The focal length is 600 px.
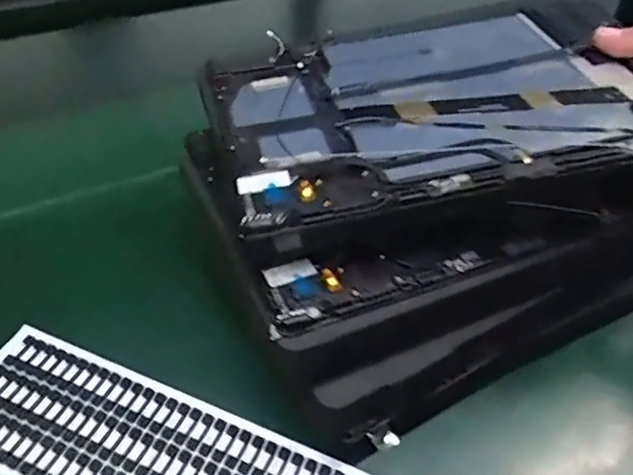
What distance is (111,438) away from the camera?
0.294 meters

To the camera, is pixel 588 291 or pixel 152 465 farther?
pixel 588 291

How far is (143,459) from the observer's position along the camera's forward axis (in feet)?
0.943

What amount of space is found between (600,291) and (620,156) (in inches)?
3.77

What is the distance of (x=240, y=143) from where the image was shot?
0.289m

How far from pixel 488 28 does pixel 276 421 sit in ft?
0.852

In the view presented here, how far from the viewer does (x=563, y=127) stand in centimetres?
29.0

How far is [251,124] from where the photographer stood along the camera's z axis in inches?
11.84

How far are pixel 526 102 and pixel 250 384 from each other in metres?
0.201

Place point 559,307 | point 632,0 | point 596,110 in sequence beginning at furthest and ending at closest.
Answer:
point 632,0, point 559,307, point 596,110

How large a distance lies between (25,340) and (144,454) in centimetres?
9.9

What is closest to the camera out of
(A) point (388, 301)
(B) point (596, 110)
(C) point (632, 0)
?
(A) point (388, 301)

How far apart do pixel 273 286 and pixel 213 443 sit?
3.54 inches

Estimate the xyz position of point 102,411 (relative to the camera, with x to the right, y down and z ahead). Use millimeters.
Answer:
(-107, 87, 302)

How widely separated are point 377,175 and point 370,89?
0.074 meters

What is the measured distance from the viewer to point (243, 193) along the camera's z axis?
26.3 cm

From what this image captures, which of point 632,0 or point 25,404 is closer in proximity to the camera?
point 25,404

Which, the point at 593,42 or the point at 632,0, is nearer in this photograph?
the point at 593,42

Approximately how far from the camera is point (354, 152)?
276 millimetres

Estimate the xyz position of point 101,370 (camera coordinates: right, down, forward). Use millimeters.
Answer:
(-114, 70, 319)

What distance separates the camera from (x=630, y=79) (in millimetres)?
314

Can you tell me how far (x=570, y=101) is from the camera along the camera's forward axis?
0.305 meters

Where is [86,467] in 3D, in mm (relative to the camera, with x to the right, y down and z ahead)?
(-107, 107, 282)
